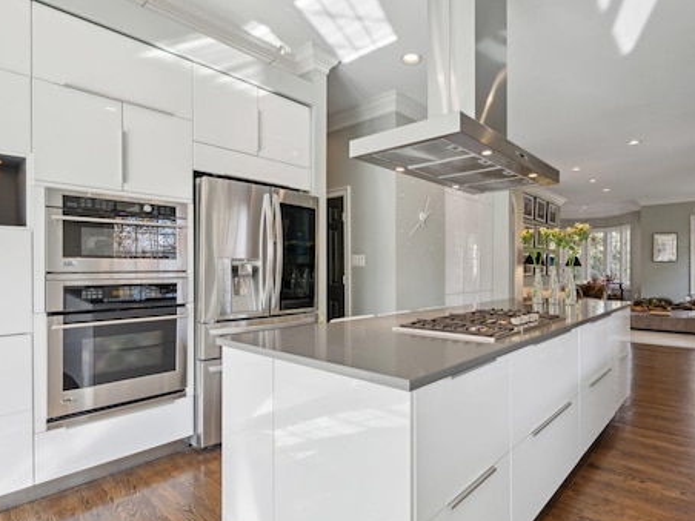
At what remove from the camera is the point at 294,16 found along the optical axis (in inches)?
114

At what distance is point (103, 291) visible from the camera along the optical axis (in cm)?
249

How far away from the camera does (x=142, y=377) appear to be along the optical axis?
261 centimetres

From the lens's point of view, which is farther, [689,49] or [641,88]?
[641,88]

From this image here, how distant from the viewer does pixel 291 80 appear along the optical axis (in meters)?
3.25

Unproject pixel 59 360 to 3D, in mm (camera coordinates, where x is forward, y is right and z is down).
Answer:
(2353, -1428, 512)

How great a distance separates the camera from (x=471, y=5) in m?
2.04

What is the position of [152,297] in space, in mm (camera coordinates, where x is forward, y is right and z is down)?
(2650, -1104, 222)

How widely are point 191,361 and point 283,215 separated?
1.14m

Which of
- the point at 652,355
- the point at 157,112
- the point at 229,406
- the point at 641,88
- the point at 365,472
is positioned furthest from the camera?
the point at 652,355

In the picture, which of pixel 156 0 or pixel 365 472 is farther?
pixel 156 0

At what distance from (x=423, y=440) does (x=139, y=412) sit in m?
2.07

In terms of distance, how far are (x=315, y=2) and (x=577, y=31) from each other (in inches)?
69.2

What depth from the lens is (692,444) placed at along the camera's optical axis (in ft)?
7.85

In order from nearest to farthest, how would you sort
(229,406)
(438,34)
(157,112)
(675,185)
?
(229,406), (438,34), (157,112), (675,185)

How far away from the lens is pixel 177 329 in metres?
2.72

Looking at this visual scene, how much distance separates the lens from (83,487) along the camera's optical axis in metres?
2.39

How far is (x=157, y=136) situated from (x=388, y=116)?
2182 millimetres

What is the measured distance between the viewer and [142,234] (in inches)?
103

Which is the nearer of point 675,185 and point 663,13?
point 663,13

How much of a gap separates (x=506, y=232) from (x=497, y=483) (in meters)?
4.89

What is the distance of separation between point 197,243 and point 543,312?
2.14 metres

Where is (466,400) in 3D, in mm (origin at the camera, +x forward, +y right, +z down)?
(1232, 363, 423)
